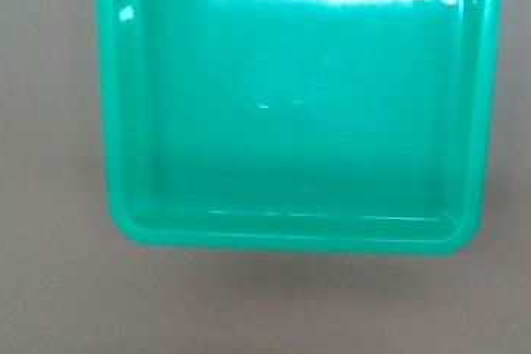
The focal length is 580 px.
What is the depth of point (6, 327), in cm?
59.2
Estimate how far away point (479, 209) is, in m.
0.519
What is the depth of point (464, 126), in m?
0.512
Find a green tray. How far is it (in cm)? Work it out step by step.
Location: (296, 83)
Edges: (102, 84), (490, 101)
Span in the image = sqrt((490 - 102)^2 + (101 - 84)^2) = 388 px
Physical span ≈ 32.9 cm
Depth = focal length * physical span / span in the image = 580 * 32.9 / 388 = 49.2 cm
